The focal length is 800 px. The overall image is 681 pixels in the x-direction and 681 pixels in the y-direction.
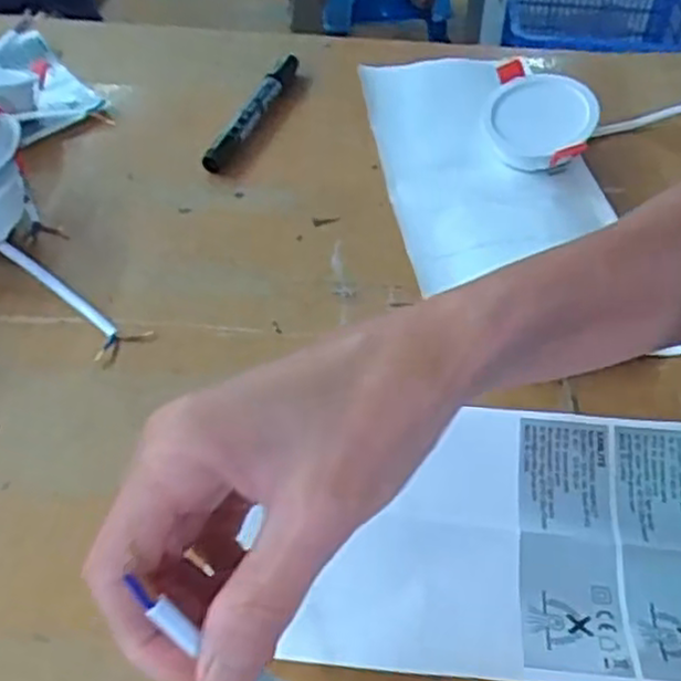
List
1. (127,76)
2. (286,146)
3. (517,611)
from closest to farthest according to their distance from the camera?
1. (517,611)
2. (286,146)
3. (127,76)

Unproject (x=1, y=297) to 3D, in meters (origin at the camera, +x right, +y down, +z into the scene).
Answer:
(-0.182, -0.023, 0.434)

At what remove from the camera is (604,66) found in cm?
62.7

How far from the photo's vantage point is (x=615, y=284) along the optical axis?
0.874ft

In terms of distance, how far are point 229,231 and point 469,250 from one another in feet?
0.471

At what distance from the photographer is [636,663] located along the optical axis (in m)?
0.290

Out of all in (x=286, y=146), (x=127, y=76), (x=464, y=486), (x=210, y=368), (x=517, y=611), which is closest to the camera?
(x=517, y=611)

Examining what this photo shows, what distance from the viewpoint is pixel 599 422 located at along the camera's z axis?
364 mm

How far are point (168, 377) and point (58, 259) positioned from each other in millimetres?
117

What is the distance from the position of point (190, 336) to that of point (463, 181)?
8.06 inches

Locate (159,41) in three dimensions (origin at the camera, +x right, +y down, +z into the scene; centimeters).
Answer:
(-14.3, -23.7, 63.7)

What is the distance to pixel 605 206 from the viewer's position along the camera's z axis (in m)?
0.486

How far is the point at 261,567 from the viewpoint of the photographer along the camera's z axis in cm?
20.3

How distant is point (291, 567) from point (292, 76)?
469 mm

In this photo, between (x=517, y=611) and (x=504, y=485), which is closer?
(x=517, y=611)

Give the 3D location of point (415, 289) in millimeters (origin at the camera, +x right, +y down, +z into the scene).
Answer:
(42, -29, 448)

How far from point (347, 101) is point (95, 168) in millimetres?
185

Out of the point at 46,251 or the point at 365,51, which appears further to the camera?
the point at 365,51

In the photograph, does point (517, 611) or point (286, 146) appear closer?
point (517, 611)

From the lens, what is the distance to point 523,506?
34.4 cm

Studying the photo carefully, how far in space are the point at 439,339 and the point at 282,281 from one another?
9.10 inches

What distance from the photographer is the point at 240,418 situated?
0.211 metres

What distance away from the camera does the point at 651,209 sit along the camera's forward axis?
285 millimetres
